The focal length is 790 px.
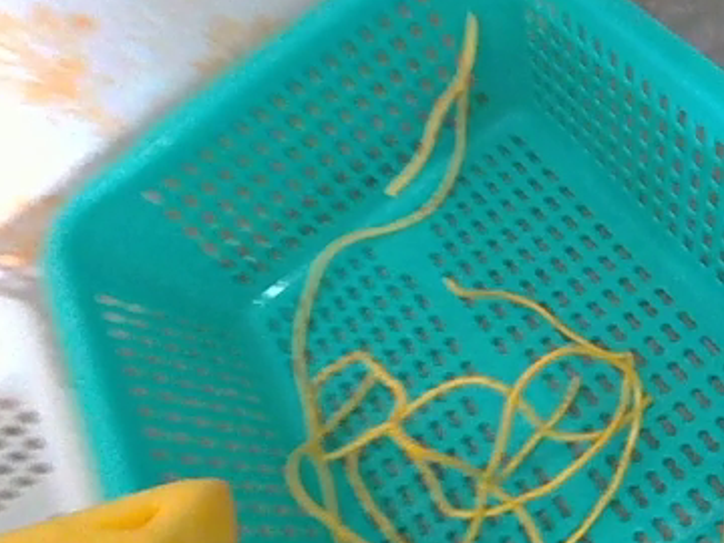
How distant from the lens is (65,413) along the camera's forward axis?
324 millimetres

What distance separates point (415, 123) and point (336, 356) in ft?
0.414

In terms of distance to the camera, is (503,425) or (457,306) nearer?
(503,425)

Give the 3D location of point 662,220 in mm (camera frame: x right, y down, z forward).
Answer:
(132, -22, 332)

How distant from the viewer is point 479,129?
0.417 meters

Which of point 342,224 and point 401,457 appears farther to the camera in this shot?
point 342,224

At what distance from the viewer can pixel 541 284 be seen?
366 millimetres

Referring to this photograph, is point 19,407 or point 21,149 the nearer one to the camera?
point 21,149

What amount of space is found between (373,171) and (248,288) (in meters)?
0.091

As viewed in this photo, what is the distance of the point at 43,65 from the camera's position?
354 mm

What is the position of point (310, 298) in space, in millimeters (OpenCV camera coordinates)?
(-25, 14, 418)

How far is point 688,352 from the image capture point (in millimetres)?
323

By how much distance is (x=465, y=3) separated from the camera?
373 mm

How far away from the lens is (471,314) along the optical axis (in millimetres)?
377

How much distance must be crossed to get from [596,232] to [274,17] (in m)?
0.186

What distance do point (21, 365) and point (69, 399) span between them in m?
0.033

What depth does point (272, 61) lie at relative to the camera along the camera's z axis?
0.366 m
